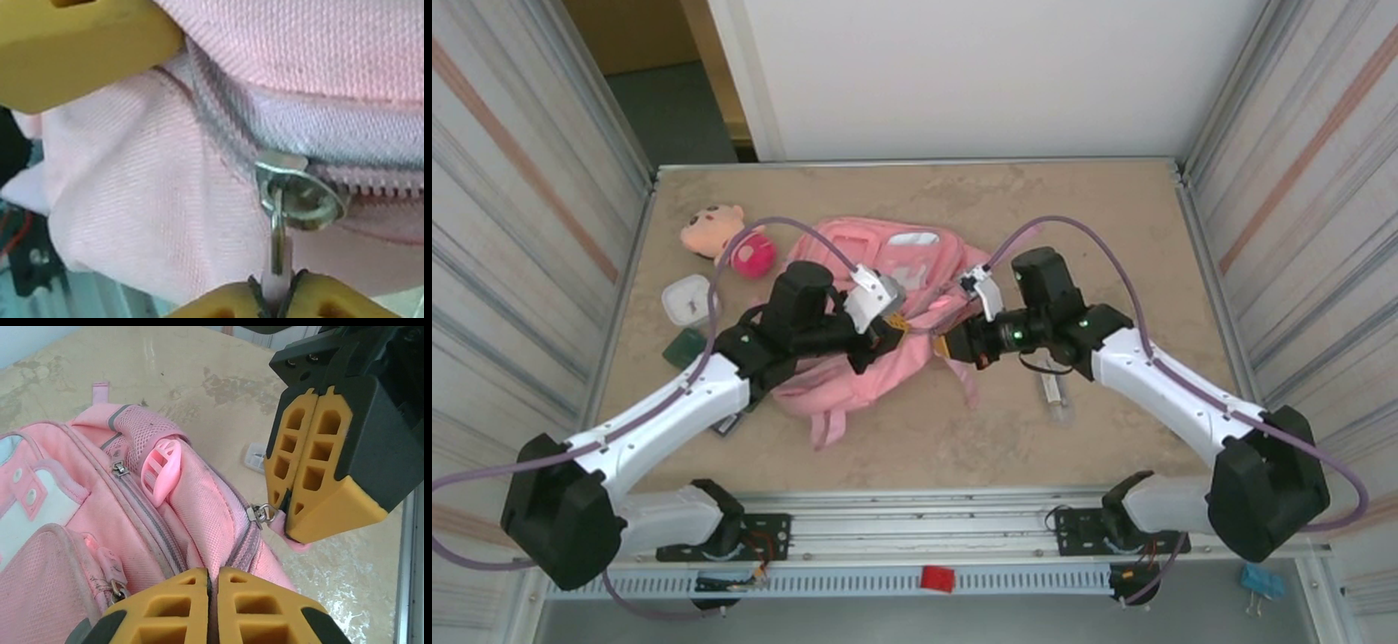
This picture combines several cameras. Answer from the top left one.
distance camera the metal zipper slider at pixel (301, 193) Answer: About 3.6 in from the camera.
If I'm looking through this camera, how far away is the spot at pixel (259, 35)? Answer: Looks like 3.4 in.
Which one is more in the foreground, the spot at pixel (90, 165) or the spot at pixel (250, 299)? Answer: The nearer one is the spot at pixel (250, 299).
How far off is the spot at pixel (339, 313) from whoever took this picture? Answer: I'd estimate 3.2 in.
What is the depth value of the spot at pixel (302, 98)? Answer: 3.4 in.
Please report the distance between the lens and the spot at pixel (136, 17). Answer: Close to 3.8 in.
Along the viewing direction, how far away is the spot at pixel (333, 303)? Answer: Maybe 3.3 in.
